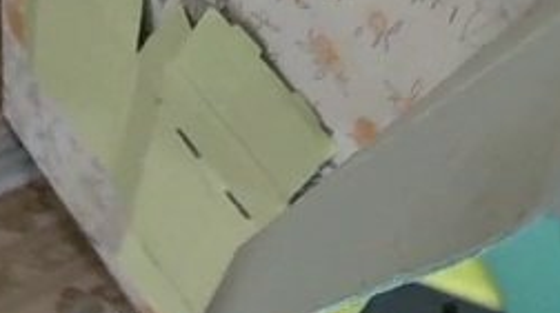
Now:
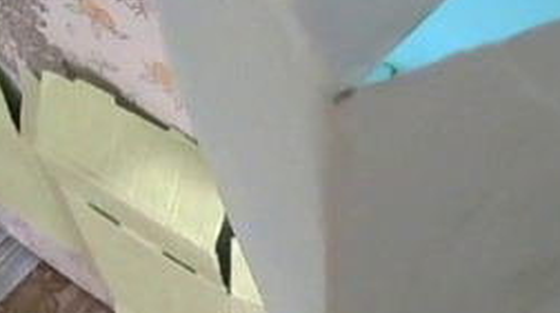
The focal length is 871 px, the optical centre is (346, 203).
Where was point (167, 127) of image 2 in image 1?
[294, 90]
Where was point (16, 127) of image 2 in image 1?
[138, 45]
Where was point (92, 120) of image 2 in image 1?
[231, 60]
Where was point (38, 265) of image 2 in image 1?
[30, 182]
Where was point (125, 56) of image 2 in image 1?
[294, 22]
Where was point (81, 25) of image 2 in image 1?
out of view
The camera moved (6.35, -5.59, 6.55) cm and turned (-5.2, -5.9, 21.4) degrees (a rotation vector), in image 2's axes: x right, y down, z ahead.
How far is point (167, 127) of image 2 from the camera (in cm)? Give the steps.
Match in image 1: (294, 90)
Lens distortion: small
Without the rotation = (294, 90) rotated by (5.2, 5.9, -21.4) degrees = (329, 21)
Parallax in x = 329 - 167 = 162 px
Pixels from centre = 329 - 346 = -17 px
Depth = (focal length * move right - pixels from centre * move ahead) / parallax = (871 * 6.35 - (-17) * 6.55) / 162 = (5530.85 - (-111.35)) / 162 = 5642.2 / 162 = 34.8 cm
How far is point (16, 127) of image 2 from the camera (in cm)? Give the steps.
Match in image 1: (138, 45)
Lens distortion: small
Without the rotation = (138, 45) rotated by (5.2, 5.9, -21.4) degrees = (169, 39)
Parallax in x = 169 - 16 = 153 px
Pixels from centre = 169 - 346 = -177 px
Depth = (focal length * move right - pixels from centre * move ahead) / parallax = (871 * 6.35 - (-177) * 6.55) / 153 = (5530.85 - (-1159.35)) / 153 = 6690.2 / 153 = 43.7 cm
